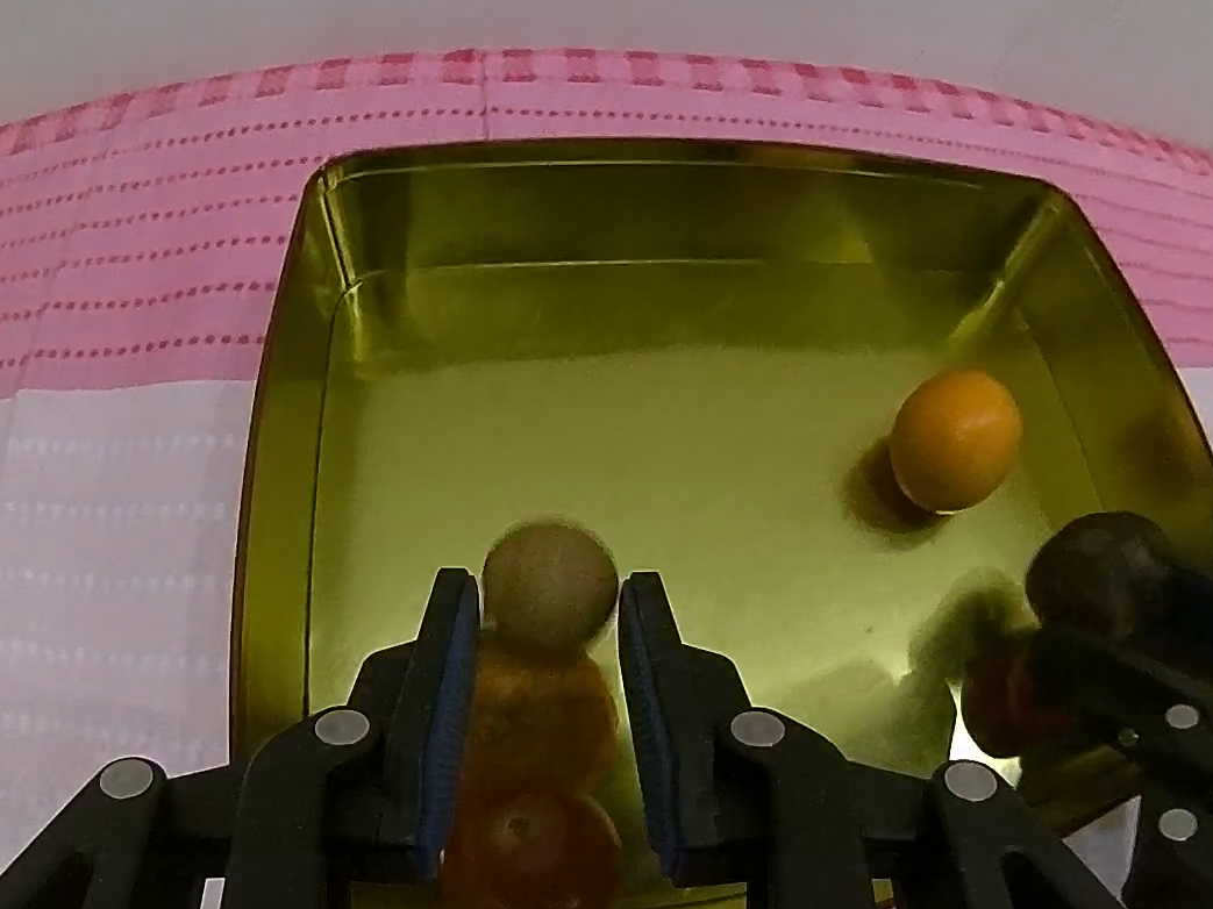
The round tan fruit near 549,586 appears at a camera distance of 11 cm.
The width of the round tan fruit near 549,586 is 2 cm.
